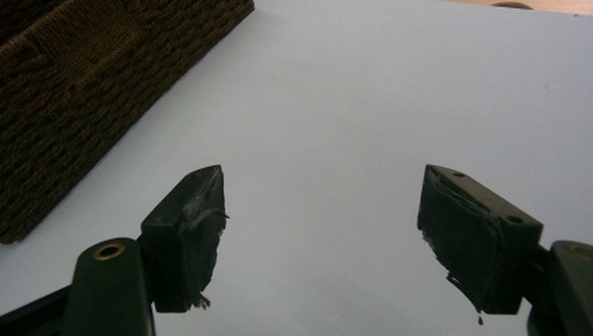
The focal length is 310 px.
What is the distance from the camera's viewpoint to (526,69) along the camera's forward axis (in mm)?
243

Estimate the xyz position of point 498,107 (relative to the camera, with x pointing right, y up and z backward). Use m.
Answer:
(0.156, 0.047, -0.232)

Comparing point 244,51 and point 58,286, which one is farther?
point 244,51

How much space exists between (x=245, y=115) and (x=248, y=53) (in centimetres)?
9.1

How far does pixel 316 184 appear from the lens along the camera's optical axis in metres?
0.238

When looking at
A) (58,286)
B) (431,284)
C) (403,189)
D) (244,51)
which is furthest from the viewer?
(244,51)

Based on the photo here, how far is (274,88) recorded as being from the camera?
11.91 inches

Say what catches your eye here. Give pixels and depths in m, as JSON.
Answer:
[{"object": "basket", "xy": [84, 84], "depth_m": 0.272}]

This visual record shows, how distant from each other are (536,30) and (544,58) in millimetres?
35

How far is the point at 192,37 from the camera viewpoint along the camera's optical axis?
33.6 cm

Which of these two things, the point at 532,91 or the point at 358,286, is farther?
the point at 532,91

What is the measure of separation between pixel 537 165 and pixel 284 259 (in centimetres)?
18.4

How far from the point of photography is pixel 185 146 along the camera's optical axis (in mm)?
294

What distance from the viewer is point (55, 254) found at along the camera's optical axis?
0.266 m

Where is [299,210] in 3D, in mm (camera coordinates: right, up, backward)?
(3, -33, -230)

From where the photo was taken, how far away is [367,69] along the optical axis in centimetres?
28.6

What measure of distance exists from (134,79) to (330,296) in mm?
276

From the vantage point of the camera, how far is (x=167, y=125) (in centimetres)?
31.4
